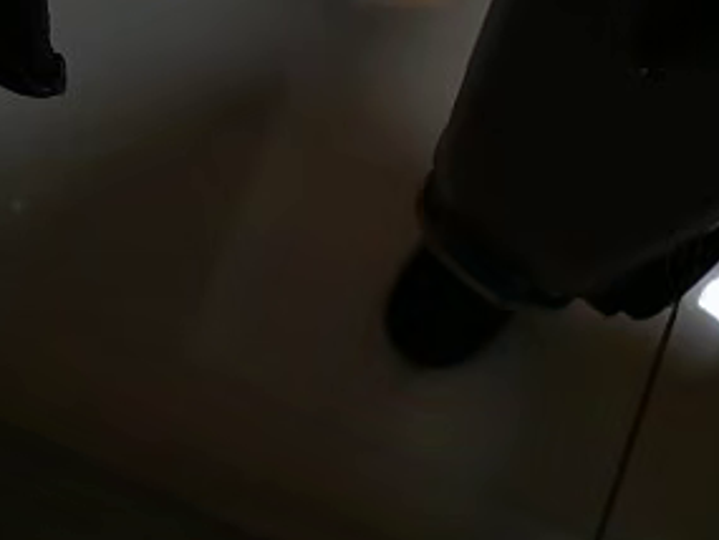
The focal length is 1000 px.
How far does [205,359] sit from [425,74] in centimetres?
22.1

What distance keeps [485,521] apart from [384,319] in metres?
0.127

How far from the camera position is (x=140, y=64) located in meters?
0.629

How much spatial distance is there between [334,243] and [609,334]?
167mm

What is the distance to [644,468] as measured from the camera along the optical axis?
588 mm

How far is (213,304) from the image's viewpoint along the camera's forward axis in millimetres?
610

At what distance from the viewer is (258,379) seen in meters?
0.603

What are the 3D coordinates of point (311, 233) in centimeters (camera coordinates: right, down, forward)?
(-3.0, -2.2, 61.1)

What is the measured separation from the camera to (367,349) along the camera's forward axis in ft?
1.973

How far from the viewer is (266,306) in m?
0.607

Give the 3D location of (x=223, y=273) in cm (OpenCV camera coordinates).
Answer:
(-8.4, 0.2, 61.1)

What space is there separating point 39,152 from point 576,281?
41.4 centimetres

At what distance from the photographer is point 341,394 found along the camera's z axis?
0.599 meters

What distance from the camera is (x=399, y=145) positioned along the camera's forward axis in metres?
0.615

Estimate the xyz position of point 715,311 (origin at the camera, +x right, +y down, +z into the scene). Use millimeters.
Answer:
(201, 23, 593)

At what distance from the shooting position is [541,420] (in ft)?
1.943
